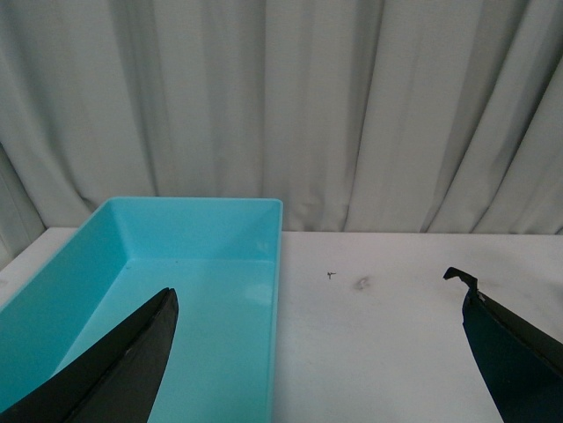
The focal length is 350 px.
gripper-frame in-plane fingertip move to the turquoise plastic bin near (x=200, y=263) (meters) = left 0.127; down 0.248
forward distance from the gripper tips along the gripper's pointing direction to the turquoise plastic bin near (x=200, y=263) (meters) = 0.334
